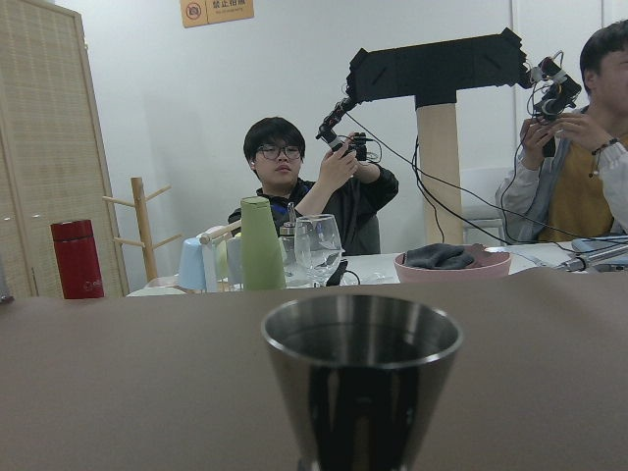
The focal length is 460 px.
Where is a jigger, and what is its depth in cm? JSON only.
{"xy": [383, 396], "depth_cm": 15.7}
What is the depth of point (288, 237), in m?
0.870
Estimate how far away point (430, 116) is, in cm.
116.3
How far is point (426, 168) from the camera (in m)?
1.180
